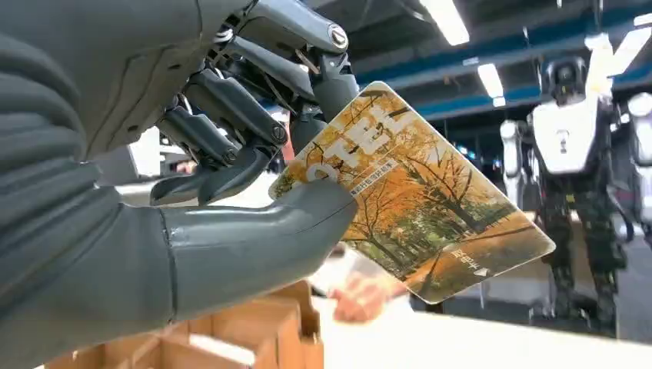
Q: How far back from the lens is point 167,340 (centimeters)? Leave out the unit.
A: 25.9
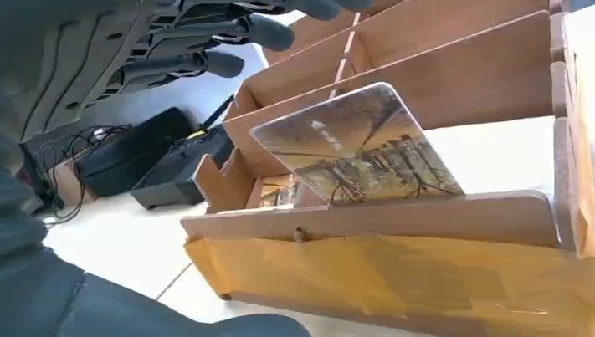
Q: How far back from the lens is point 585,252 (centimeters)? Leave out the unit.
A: 10.2
